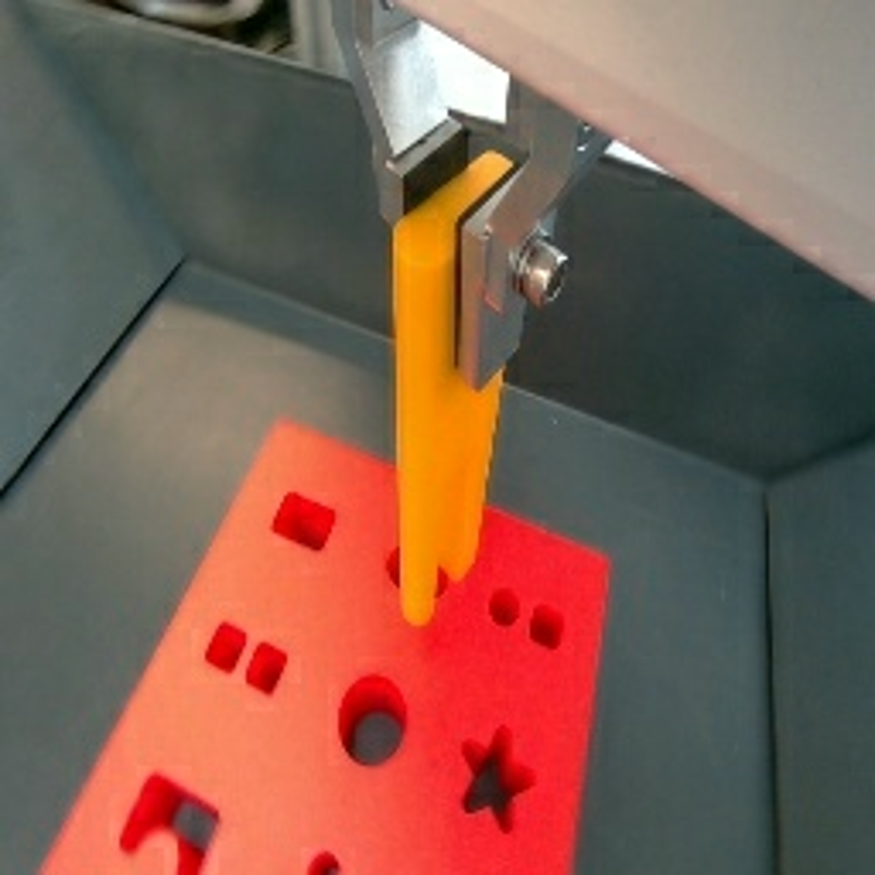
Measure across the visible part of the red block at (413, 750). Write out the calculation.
Physical span ≈ 22.8 cm
Endpoints: (160, 644), (576, 819)
Apparent span = sqrt((576 - 160)^2 + (819 - 644)^2) = 451 px
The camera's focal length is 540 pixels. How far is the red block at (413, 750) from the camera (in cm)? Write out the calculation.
Distance = focal length * physical span / apparent span = 540 * 22.8 / 451 = 27.3 cm
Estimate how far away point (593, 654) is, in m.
0.30
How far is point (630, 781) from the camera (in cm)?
31.4
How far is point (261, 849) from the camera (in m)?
0.25
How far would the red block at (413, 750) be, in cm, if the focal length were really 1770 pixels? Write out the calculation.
Distance = focal length * physical span / apparent span = 1770 * 22.8 / 451 = 89.5 cm
